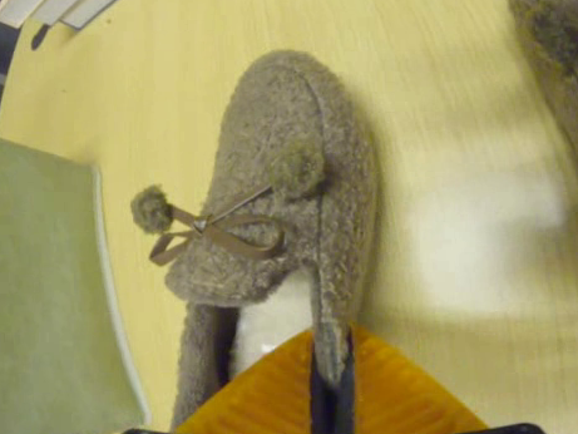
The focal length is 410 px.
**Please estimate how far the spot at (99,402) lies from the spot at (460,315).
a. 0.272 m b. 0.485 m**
a

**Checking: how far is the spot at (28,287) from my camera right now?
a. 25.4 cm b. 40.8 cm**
a

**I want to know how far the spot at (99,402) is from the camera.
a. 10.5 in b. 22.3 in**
a

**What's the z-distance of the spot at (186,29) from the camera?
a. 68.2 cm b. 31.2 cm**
b

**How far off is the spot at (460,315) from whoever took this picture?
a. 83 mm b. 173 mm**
b

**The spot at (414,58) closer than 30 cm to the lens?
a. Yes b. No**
a

